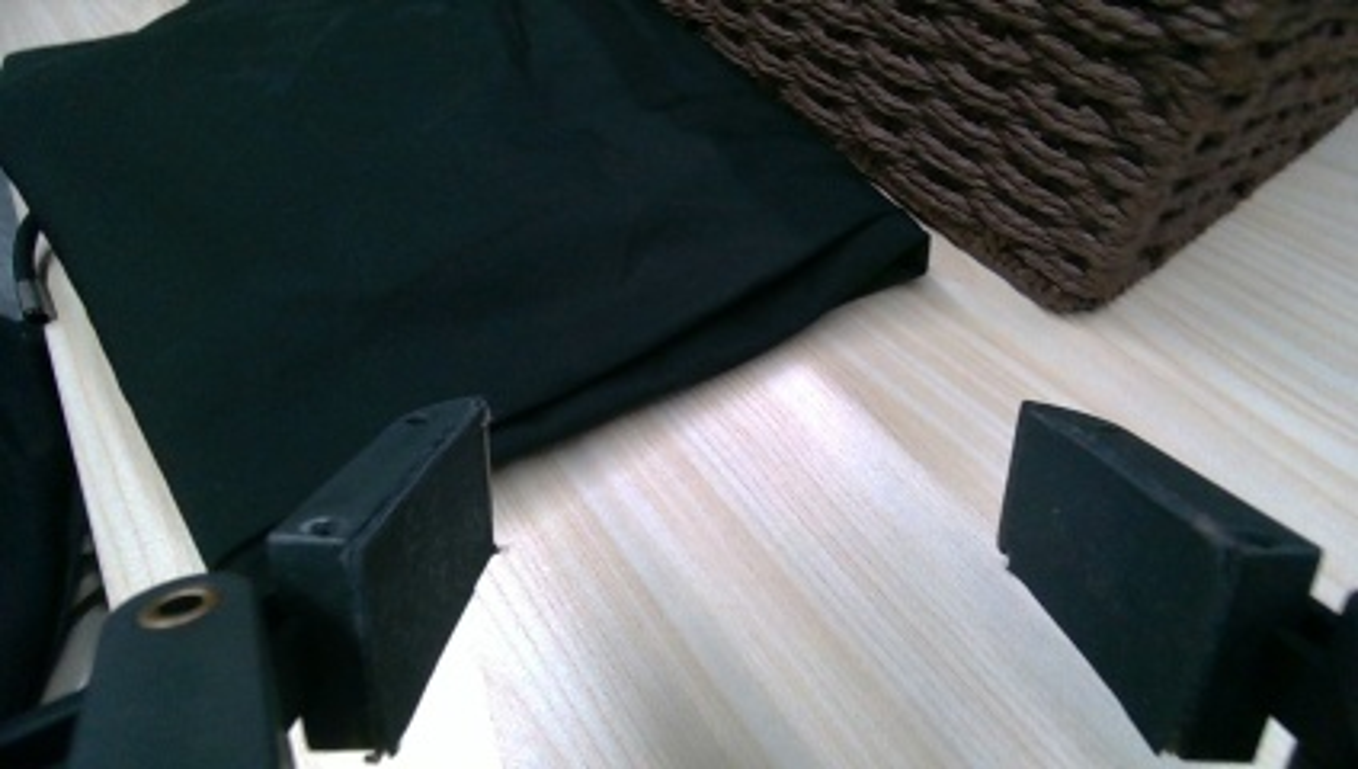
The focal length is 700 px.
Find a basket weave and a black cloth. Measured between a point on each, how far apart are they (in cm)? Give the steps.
Basket weave: pixel (1068, 123), depth ~ 16.6 cm
Black cloth: pixel (392, 203), depth ~ 19.6 cm
Offset across the image ~ 17.5 cm
Depth offset = 19.6 - 16.6 = 3.0 cm
Total distance = sqrt(offset across the image**2 + depth offset**2) = sqrt(17.5**2 + 3.0**2) = 17.8 cm
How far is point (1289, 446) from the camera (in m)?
0.169
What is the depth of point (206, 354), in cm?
17.7
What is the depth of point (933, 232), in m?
0.220
